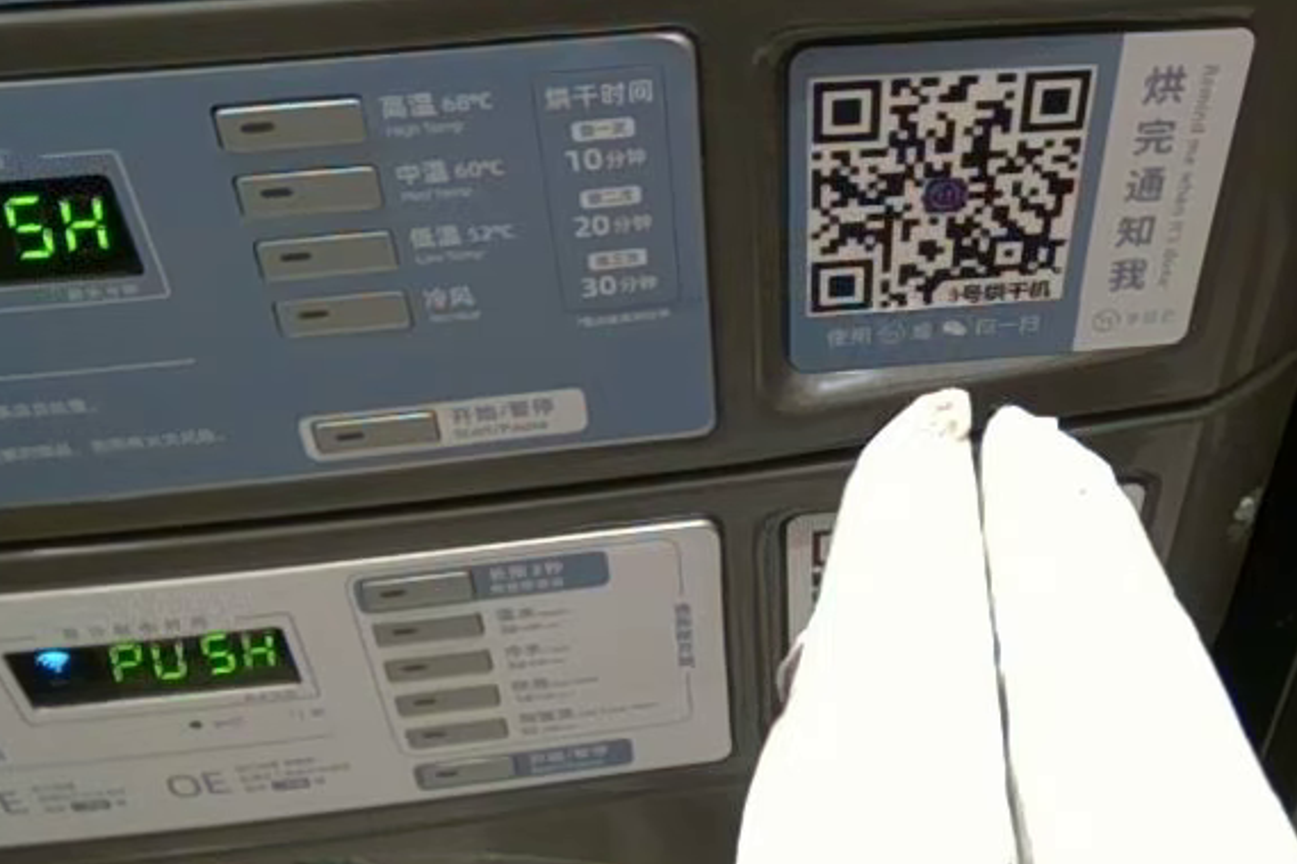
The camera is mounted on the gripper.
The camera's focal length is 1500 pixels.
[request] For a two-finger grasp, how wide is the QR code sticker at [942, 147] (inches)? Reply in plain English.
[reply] Looks like 2.5 inches.
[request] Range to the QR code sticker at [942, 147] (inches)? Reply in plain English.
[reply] Roughly 12.9 inches from the viewpoint.
